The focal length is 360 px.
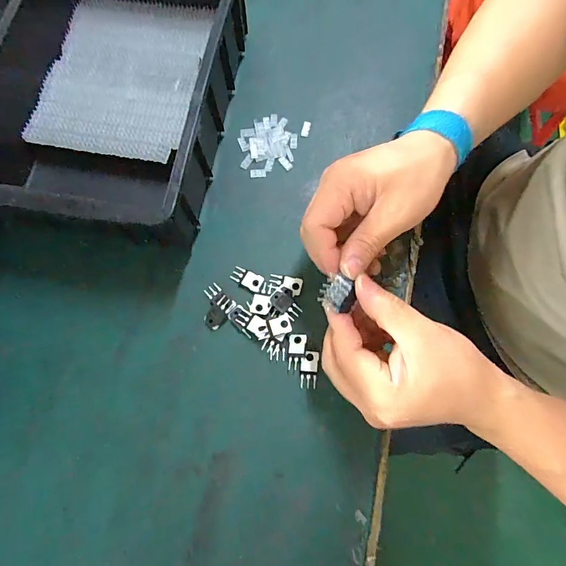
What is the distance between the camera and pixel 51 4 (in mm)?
387

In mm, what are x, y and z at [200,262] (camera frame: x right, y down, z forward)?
(-79, -19, 347)

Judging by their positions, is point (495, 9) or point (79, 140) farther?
point (79, 140)

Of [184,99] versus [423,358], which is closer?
[423,358]

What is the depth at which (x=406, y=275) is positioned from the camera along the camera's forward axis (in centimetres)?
33.7

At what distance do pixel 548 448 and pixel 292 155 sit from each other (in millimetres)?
321

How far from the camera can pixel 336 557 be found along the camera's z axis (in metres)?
0.279

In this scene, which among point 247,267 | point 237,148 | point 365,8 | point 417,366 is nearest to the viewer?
point 417,366

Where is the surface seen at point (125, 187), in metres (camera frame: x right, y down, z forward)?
(-0.158, -0.096, 0.366)

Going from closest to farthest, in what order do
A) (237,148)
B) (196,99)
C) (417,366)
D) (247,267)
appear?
(417,366)
(196,99)
(247,267)
(237,148)

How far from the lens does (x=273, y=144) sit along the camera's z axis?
377 mm

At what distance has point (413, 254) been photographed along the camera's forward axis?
342 mm

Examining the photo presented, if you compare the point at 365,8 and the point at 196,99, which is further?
the point at 365,8

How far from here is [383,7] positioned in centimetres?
94.3

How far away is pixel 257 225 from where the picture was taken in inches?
13.93

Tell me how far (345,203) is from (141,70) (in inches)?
11.06

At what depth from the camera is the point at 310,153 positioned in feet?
1.232

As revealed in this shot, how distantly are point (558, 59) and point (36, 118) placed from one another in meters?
0.477

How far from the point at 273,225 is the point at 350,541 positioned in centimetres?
27.2

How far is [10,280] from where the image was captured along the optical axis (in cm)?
33.6

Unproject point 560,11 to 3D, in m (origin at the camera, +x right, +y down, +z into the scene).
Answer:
(0.215, -0.211, 0.283)

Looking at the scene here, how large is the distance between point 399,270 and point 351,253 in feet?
0.332

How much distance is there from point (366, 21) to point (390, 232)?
0.971 m
